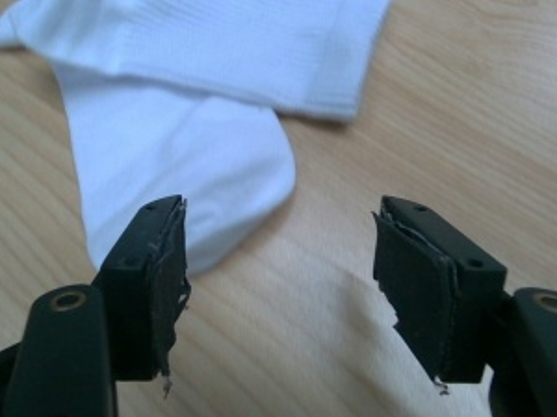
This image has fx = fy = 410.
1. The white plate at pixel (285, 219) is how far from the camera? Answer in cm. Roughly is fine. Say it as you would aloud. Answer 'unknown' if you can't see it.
unknown
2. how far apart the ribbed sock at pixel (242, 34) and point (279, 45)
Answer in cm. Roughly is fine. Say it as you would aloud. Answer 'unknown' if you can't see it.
Two centimetres.
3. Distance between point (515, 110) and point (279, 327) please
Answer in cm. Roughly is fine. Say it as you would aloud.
Twelve centimetres.
